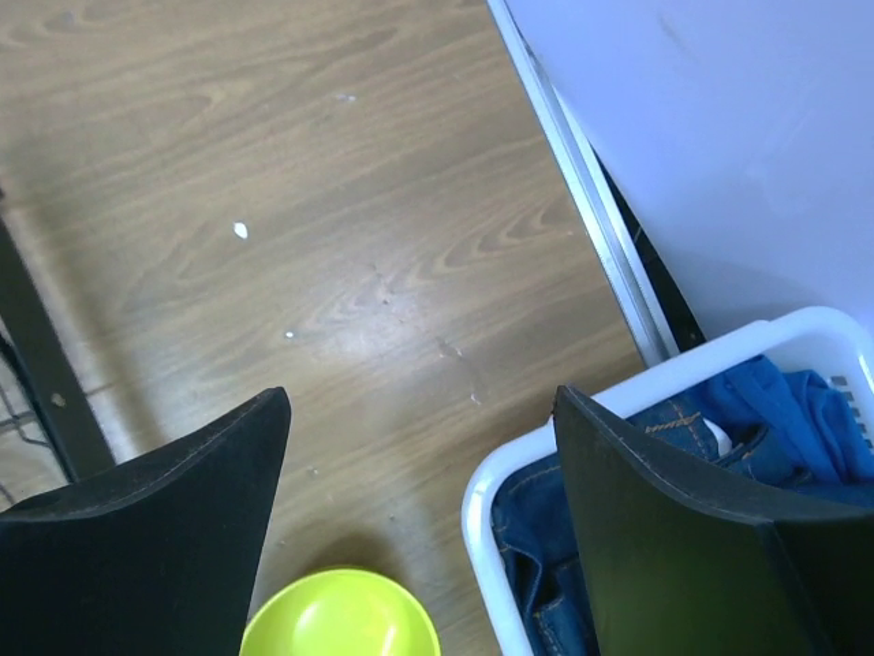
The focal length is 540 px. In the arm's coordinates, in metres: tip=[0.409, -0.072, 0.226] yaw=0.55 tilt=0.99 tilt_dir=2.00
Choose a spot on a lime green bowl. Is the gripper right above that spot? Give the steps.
Lime green bowl: pixel (335, 611)
Spot straight below the gripper: (377, 395)
Offset right in the picture ≈ -0.027 m
Offset up in the picture ≈ -0.134 m
Picture right, in the arm's axes = (cos(yaw), sin(yaw)) = (cos(0.55), sin(0.55)) = (0.853, 0.523)
Picture up, in the arm's axes = (-sin(yaw), cos(yaw)) = (-0.523, 0.853)
Move = offset right × picture right + offset up × picture up = -0.027 × (0.853, 0.523) + (-0.134) × (-0.523, 0.853) = (0.047, -0.128) m
Target = tip + move = (0.409, -0.072) + (0.047, -0.128) = (0.456, -0.200) m
Length of the move = √(0.047² + (-0.128)²) = 0.136 m
Lined up (within 0.02 m)? 0.136 ≥ 0.02, so no
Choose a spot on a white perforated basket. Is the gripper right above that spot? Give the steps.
White perforated basket: pixel (821, 340)
Spot straight below the gripper: (377, 395)
Offset right in the picture ≈ 0.254 m
Offset up in the picture ≈ 0.028 m
Picture right, in the arm's axes = (cos(yaw), sin(yaw)) = (cos(0.55), sin(0.55)) = (0.853, 0.523)
Picture up, in the arm's axes = (-sin(yaw), cos(yaw)) = (-0.523, 0.853)
Move = offset right × picture right + offset up × picture up = 0.254 × (0.853, 0.523) + 0.028 × (-0.523, 0.853) = (0.202, 0.157) m
Target = tip + move = (0.409, -0.072) + (0.202, 0.157) = (0.611, 0.085) m
Length of the move = √(0.202² + 0.157²) = 0.256 m
Lined up (within 0.02 m)? 0.256 ≥ 0.02, so no
